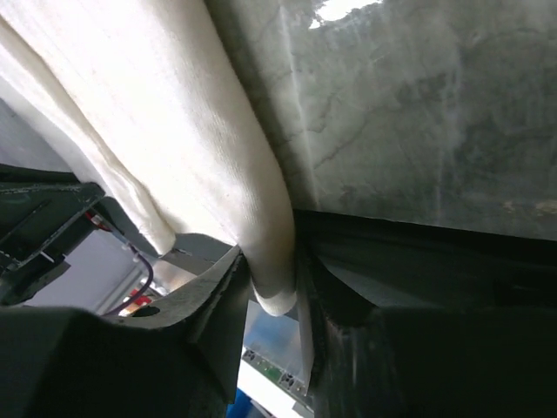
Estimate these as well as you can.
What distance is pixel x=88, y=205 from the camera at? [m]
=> 0.276
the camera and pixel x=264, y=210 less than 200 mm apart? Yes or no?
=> Yes.
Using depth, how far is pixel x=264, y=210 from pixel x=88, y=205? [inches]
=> 9.0
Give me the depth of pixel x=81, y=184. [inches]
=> 10.8
